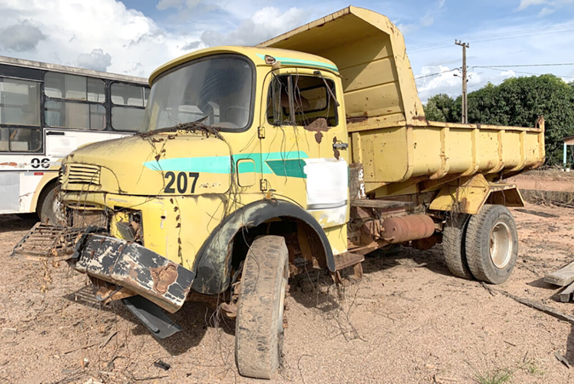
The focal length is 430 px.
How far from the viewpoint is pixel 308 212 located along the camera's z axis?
3.77 meters

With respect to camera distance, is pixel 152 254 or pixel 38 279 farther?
pixel 38 279

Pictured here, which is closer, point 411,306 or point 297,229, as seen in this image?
point 297,229

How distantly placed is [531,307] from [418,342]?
5.63 ft

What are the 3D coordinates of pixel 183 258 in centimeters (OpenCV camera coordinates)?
(-72, 46, 296)

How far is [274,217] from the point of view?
11.3 feet

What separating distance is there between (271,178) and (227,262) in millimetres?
827

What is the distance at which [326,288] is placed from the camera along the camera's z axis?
5.18 m

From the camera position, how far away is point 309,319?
428 cm

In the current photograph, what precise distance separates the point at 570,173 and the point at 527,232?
1426 centimetres

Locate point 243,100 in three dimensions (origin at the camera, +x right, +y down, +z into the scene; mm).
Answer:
(-356, -752, 3514)

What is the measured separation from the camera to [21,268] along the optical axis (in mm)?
6035

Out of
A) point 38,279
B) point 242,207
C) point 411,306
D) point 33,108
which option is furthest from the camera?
point 33,108

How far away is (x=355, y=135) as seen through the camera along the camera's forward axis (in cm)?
498

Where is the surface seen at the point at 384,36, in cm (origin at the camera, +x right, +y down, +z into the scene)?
(107, -171, 471)

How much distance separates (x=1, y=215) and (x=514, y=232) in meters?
11.5

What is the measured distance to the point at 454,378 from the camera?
10.6 feet

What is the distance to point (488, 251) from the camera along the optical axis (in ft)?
18.2

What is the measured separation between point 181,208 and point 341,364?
1.79m

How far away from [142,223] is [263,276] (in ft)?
3.09

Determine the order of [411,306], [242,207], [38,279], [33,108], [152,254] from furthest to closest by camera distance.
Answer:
[33,108], [38,279], [411,306], [242,207], [152,254]

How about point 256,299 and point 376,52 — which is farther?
point 376,52

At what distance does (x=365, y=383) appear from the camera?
10.3 ft
